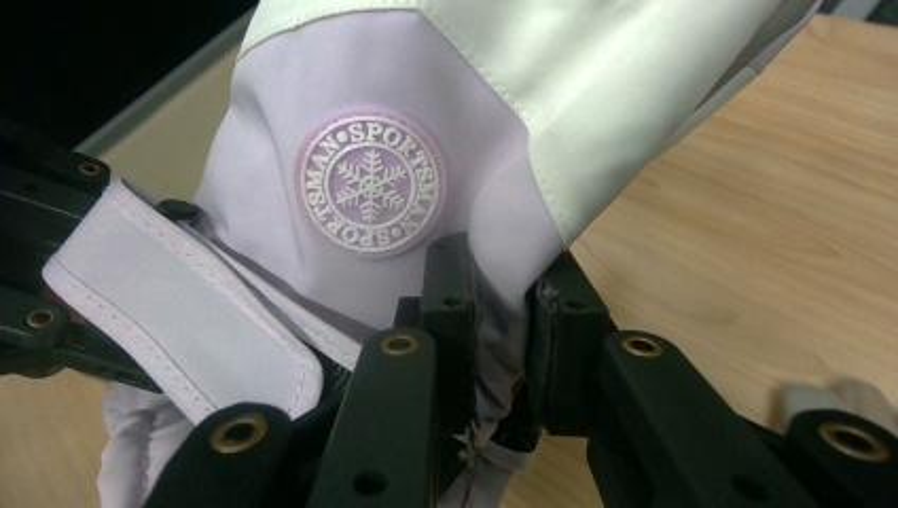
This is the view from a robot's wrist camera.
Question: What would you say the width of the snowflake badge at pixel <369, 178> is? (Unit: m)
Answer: Best guess: 0.029 meters.

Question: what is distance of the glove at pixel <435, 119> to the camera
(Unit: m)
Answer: Somewhere near 0.090 meters.

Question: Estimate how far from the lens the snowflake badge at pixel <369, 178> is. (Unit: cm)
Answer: Its depth is about 9.2 centimeters.

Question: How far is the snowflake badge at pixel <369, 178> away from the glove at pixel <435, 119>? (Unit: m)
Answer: About 0.017 meters, straight-line.

